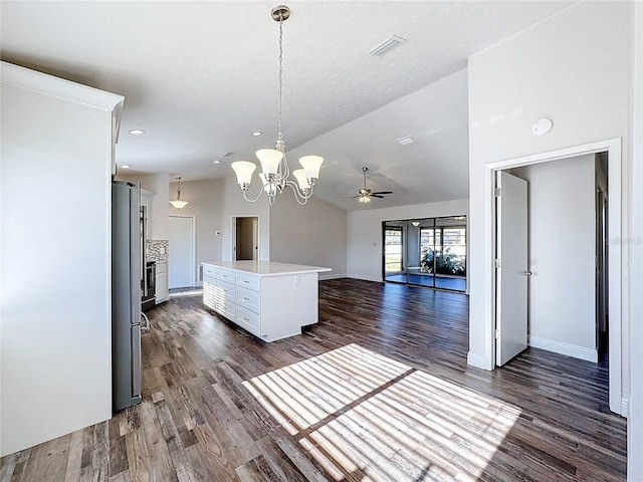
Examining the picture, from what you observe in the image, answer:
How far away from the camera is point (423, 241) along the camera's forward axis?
9008 millimetres

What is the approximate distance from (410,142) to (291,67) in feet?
10.4

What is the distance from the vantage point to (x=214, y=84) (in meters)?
2.97

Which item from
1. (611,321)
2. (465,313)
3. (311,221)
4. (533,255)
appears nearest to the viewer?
(611,321)

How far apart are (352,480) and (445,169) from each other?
225 inches

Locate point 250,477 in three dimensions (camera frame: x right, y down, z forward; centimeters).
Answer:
(-39, 132, 163)

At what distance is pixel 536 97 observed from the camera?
8.47 feet

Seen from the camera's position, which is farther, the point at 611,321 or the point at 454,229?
the point at 454,229

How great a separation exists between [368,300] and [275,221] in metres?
3.71

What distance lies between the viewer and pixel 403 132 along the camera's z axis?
5020 millimetres

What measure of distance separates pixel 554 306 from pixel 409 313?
228 centimetres

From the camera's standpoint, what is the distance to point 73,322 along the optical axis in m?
2.04

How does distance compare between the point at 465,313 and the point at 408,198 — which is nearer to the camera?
the point at 465,313

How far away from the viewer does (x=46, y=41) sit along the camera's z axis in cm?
215

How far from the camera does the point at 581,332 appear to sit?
3.21 meters

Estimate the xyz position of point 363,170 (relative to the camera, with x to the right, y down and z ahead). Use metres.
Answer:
(0.99, -1.68, 6.95)

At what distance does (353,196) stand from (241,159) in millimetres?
3867

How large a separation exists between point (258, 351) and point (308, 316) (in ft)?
3.18

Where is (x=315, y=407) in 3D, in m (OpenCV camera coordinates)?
(-0.04, 1.33, 2.33)

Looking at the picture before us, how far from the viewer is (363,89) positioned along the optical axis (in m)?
3.42

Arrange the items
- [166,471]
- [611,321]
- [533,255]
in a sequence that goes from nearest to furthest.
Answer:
1. [166,471]
2. [611,321]
3. [533,255]

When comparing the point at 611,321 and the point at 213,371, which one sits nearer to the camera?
the point at 611,321

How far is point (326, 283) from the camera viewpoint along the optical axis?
9250 mm
